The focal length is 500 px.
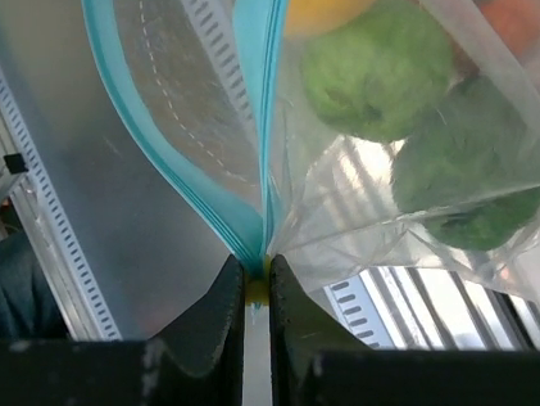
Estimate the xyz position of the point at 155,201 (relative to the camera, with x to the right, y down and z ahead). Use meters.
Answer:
(-0.127, -0.002, 0.556)

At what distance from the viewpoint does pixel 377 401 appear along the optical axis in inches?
1.28

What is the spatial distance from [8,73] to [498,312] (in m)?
0.675

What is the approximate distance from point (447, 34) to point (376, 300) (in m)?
0.228

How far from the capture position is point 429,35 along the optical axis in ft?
0.839

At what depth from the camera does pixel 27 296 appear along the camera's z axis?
0.942 m

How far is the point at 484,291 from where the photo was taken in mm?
361

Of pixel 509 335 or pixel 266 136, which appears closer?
pixel 266 136

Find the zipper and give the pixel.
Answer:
(108, 61)

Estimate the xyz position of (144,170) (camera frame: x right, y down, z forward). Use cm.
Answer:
(-14.0, -3.6, 55.6)

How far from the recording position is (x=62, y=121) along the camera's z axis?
2.080 feet

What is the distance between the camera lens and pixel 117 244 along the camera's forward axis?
0.620 metres

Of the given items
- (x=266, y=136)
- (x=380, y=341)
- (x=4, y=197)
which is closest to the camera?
(x=266, y=136)

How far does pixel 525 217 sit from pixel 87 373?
1.010 ft

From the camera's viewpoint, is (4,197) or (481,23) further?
(4,197)

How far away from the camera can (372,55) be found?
0.829ft

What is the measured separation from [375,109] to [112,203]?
42.6cm

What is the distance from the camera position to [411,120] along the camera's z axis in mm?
270
